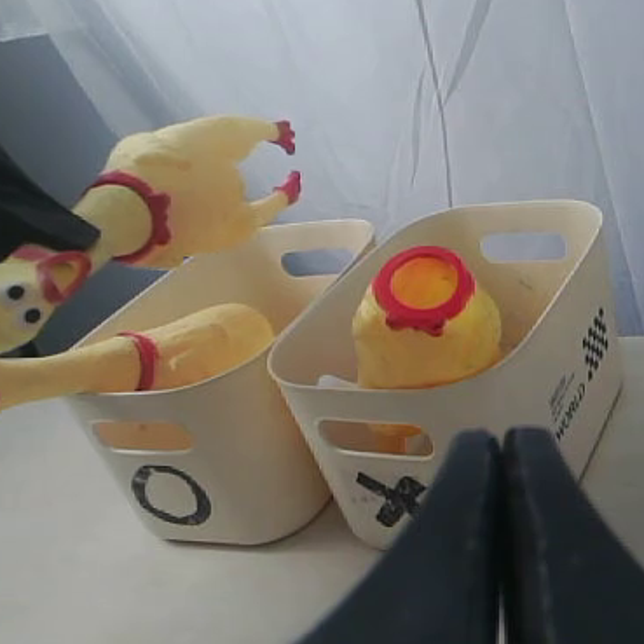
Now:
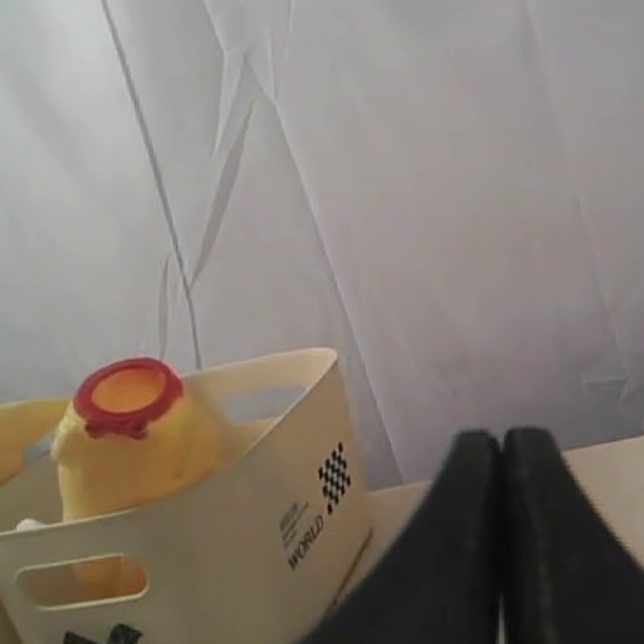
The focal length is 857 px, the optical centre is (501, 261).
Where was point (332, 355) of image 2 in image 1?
[597, 217]
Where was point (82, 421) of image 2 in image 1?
[383, 313]
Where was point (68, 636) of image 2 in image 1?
[361, 475]
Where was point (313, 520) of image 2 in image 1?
[576, 390]
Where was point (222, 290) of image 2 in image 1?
[474, 108]
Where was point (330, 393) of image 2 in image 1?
[597, 260]
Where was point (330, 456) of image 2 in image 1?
[592, 323]
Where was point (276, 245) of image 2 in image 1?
[533, 66]
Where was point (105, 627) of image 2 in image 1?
[394, 476]
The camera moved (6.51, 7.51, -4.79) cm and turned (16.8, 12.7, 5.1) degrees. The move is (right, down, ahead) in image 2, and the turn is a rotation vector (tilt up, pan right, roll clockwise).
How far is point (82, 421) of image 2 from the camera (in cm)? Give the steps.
Match in image 1: (383, 313)
Lens distortion: small
Without the rotation = (383, 313) rotated by (-16.8, -12.7, -5.1) degrees = (181, 611)
Disparity in y = 611 - 421 = 190 px
Pixels from centre = 611 - 261 = 350 px
Depth = (focal length × move down - pixels from centre × move ahead) / disparity = (857 × 7.51 - 350 × (-4.79)) / 190 = (6436.07 - (-1676.5)) / 190 = 8112.57 / 190 = 42.7 cm
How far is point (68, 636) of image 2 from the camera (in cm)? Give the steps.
Match in image 1: (361, 475)
Lens distortion: small
Without the rotation = (361, 475) rotated by (-16.8, -12.7, -5.1) degrees = (156, 824)
Disparity in y = 824 - 636 = 188 px
Pixels from centre = 824 - 261 = 563 px
Depth = (focal length × move down - pixels from centre × move ahead) / disparity = (857 × 7.51 - 563 × (-4.79)) / 188 = (6436.07 - (-2696.77)) / 188 = 9132.84 / 188 = 48.6 cm
